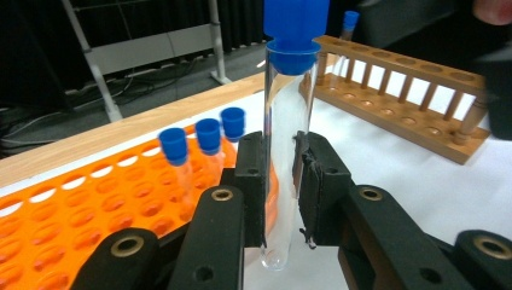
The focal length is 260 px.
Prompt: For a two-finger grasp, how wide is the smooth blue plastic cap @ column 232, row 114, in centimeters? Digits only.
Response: 1.4

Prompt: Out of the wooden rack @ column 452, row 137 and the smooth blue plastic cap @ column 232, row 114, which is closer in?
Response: smooth blue plastic cap

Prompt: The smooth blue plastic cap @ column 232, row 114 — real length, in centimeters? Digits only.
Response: 2.2

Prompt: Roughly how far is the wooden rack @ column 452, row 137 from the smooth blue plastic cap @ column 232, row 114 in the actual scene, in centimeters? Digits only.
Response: 28.2

